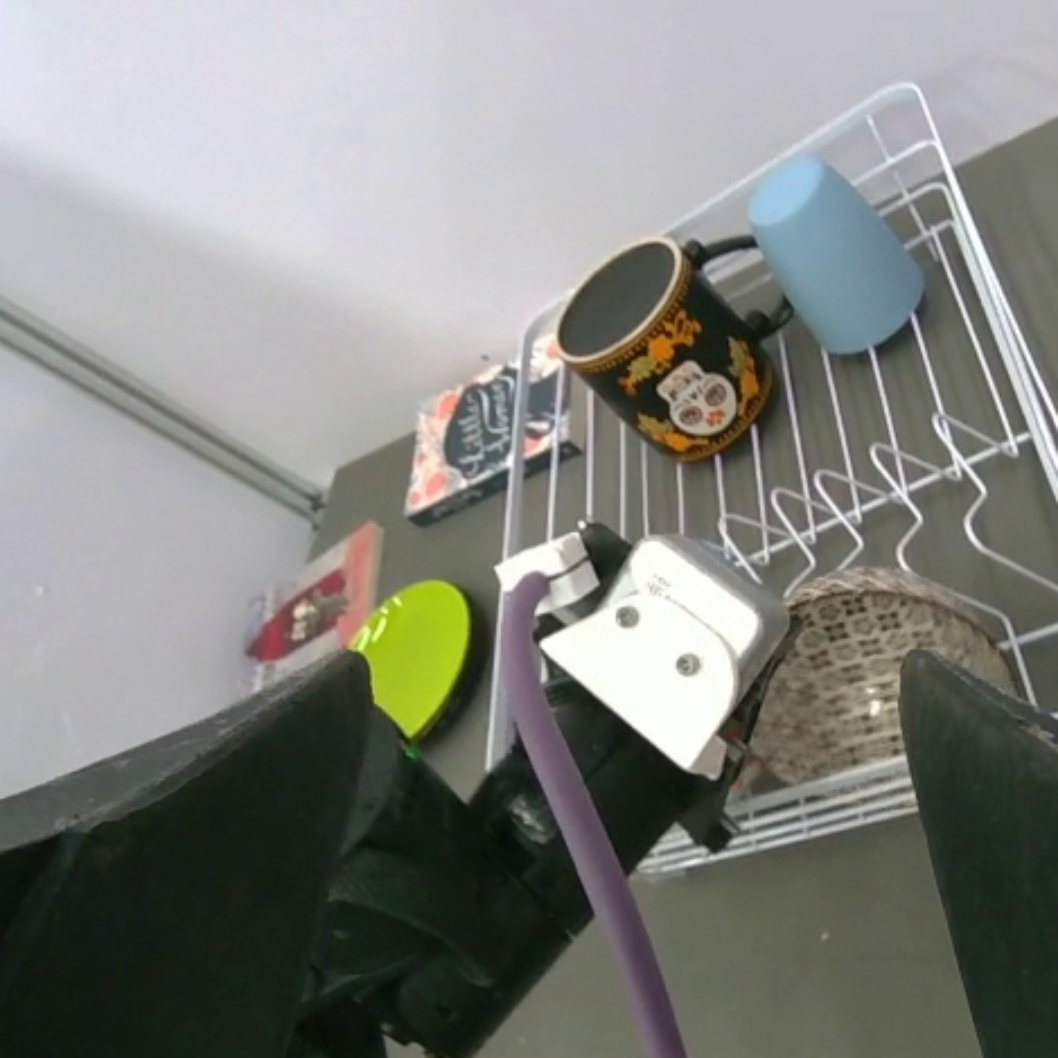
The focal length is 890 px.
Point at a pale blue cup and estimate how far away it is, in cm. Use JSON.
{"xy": [840, 260], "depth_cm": 50.8}
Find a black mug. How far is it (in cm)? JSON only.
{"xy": [648, 332], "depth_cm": 52.1}
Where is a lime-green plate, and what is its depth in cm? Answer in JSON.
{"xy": [413, 641], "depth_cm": 71.3}
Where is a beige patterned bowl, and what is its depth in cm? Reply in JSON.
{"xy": [808, 698], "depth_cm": 38.7}
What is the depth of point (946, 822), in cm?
12.6
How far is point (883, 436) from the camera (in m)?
0.533
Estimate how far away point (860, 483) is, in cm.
52.6
